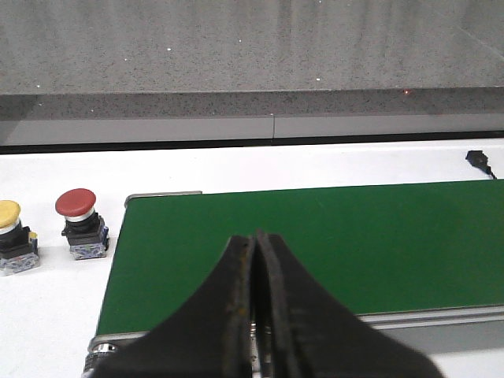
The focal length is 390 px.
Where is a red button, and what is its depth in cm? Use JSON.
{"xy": [77, 203], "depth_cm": 39.0}
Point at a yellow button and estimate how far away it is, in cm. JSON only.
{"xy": [9, 213], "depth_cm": 37.9}
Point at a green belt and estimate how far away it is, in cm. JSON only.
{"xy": [354, 245], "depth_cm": 35.4}
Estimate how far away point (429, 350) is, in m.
0.342
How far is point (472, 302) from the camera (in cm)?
30.9
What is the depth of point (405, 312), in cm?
30.4
